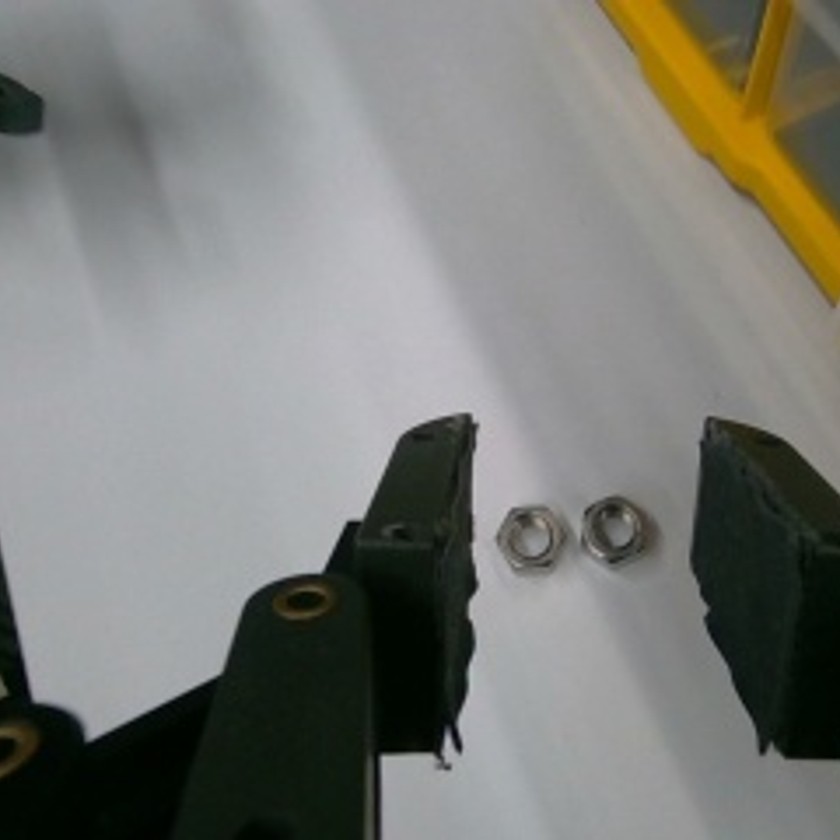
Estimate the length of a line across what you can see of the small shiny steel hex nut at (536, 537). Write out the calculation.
Actual size ~ 2.1 cm
Edges: (498, 537), (561, 537)
Size in pixels = 561 - 498 = 63 px
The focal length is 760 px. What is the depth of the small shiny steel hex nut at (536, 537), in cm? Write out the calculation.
Depth = focal length * actual size / size in pixels = 760 * 2.1 / 63 = 25.3 cm
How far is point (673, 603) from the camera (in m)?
0.250
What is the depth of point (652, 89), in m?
0.333
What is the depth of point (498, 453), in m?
0.276
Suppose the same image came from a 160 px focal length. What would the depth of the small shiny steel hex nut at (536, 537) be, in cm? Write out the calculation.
Depth = focal length * actual size / size in pixels = 160 * 2.1 / 63 = 5.3 cm
